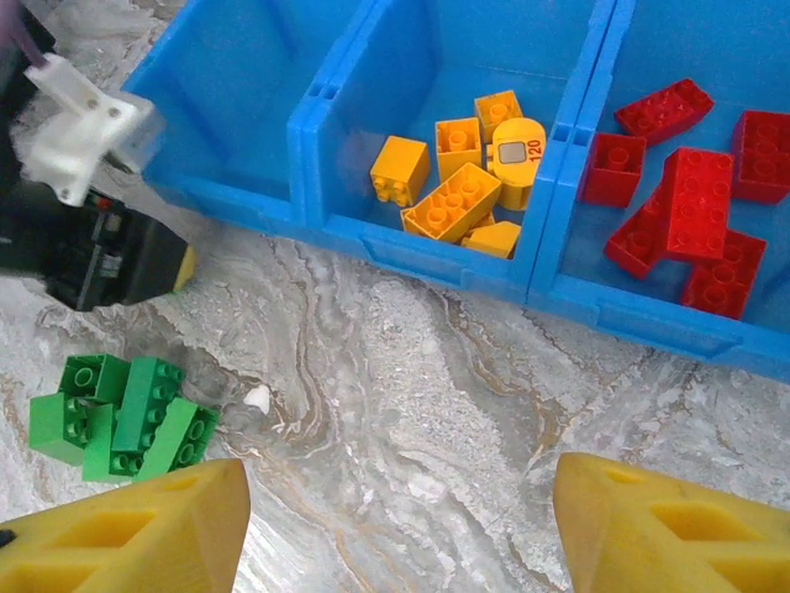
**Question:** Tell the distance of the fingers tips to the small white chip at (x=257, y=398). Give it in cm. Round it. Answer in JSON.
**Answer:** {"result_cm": 27}

